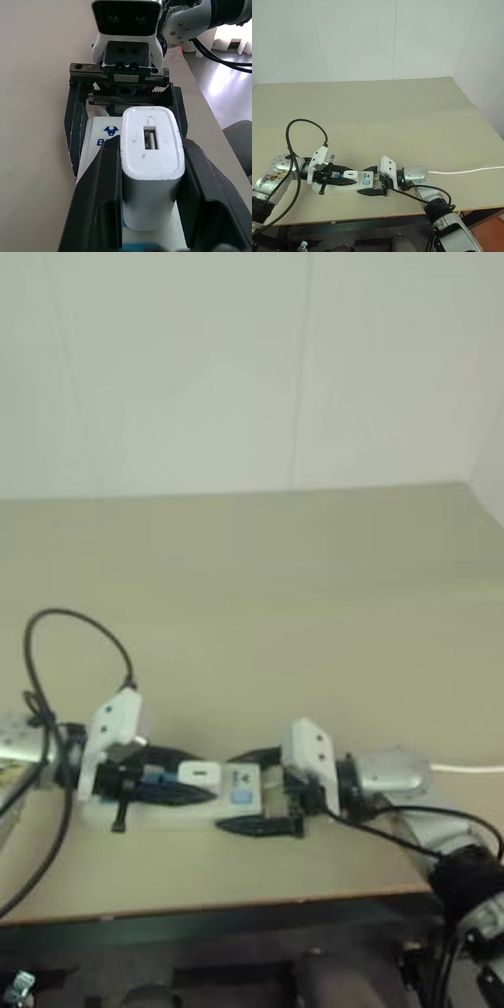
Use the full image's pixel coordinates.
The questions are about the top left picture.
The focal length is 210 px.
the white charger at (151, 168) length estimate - 5.5 centimetres.
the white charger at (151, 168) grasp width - 2.2 centimetres.
